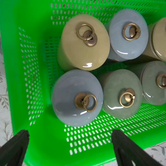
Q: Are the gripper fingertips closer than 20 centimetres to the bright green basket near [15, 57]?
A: Yes
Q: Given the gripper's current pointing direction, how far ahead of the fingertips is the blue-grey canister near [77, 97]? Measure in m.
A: About 0.040 metres.
